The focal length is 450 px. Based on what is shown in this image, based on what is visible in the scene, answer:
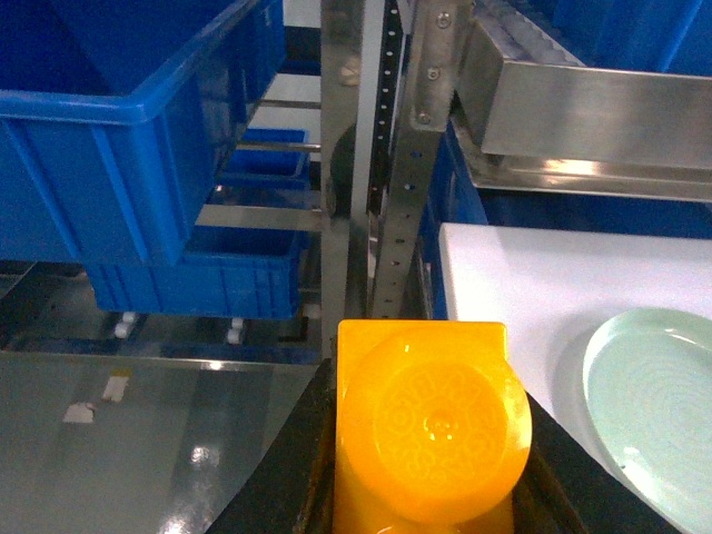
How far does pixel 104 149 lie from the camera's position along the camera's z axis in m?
0.347

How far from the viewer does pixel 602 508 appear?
0.202 feet

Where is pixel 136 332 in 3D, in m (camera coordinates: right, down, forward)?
(-0.474, 0.112, 0.925)

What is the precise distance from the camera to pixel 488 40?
0.358 m

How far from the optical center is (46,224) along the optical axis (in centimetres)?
40.0

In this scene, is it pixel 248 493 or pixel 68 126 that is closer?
pixel 248 493

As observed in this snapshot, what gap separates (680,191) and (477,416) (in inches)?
17.18

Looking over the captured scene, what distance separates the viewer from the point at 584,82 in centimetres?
32.1

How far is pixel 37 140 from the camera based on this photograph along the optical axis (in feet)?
1.135

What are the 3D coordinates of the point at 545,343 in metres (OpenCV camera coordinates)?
(0.152, 0.055, 0.380)

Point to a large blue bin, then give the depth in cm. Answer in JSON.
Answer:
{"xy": [124, 124], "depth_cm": 33.0}

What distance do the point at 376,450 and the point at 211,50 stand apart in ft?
1.717

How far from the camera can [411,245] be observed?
65.4 centimetres

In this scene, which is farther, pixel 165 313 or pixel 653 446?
pixel 165 313

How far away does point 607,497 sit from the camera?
0.208ft

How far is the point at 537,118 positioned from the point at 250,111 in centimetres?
52.1

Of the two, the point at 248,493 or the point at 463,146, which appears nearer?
the point at 248,493

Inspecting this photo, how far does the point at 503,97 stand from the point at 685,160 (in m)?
0.167

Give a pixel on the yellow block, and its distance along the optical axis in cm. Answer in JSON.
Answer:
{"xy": [428, 427], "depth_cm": 6.7}
